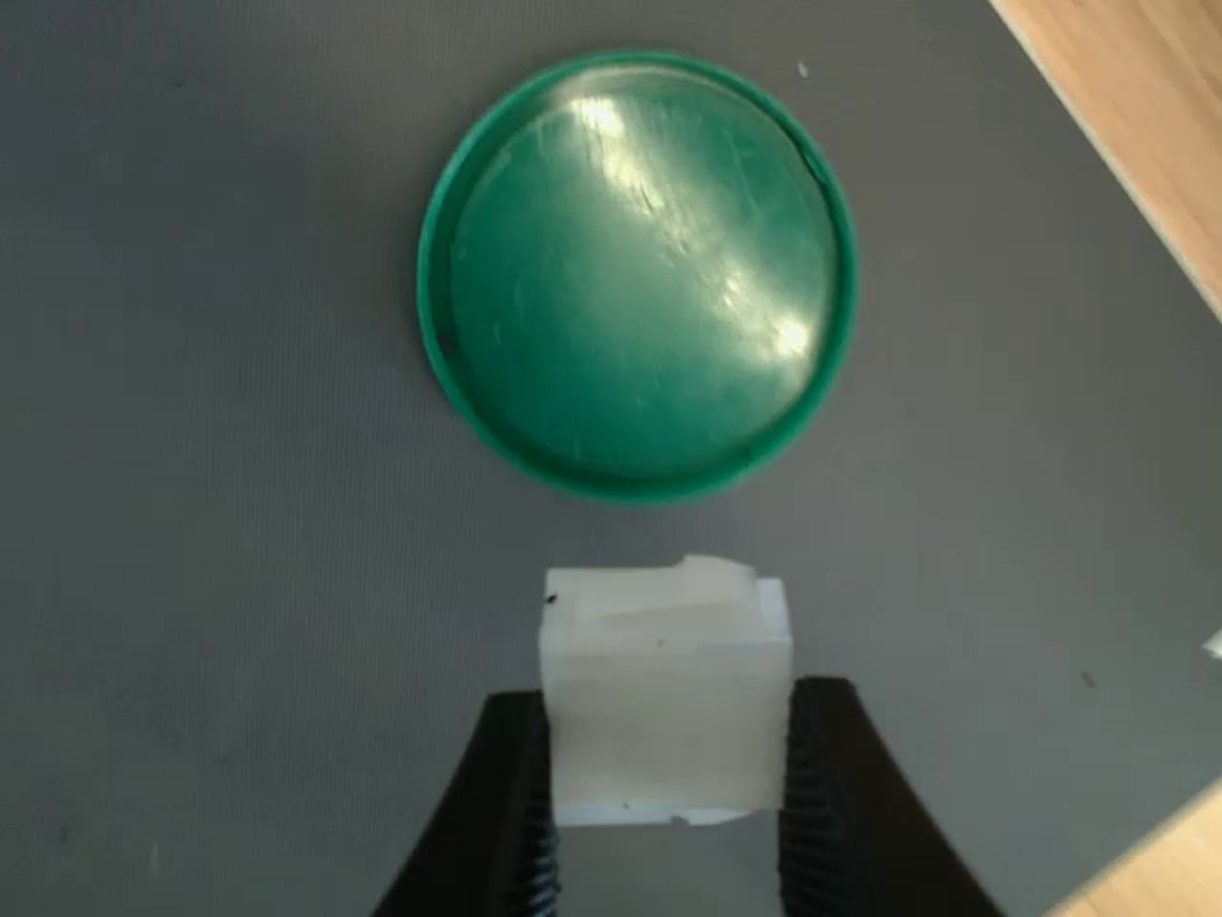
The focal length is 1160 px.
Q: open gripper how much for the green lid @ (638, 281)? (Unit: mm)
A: 85 mm
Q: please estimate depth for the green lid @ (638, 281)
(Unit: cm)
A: 22.9 cm
